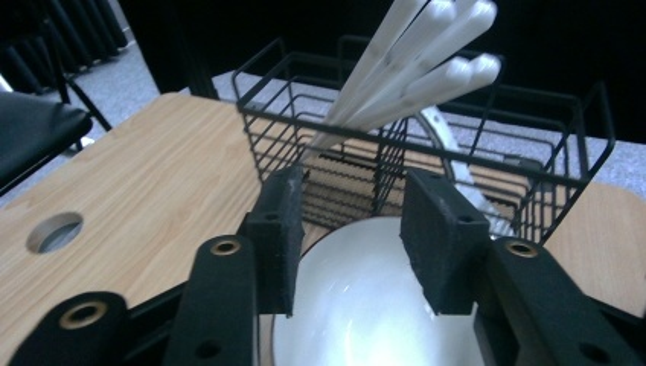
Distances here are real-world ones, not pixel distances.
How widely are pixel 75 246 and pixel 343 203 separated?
9.94 inches

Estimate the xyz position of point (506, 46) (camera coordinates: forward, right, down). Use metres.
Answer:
(0.978, 0.546, -0.409)

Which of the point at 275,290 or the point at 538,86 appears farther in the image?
the point at 538,86

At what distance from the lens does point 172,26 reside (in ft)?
3.931

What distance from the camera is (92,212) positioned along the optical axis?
334 millimetres

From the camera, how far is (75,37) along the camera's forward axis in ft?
5.921

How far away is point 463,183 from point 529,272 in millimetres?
189

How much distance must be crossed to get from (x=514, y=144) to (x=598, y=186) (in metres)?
1.058

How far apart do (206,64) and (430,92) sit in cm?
142.3

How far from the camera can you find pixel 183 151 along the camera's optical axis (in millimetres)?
395

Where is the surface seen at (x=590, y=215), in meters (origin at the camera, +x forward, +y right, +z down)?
(0.303, 0.247, 0.030)

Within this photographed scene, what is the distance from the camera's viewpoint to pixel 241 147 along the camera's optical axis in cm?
39.5

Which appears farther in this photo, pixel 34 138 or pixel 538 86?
pixel 538 86

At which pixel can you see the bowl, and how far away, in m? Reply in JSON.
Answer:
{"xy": [366, 304], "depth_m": 0.188}

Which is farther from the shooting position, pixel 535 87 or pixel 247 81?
pixel 247 81

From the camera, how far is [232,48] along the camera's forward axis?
1405 millimetres

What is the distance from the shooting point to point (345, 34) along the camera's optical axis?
3.812 ft

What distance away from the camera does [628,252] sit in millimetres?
275

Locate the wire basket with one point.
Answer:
(425, 144)
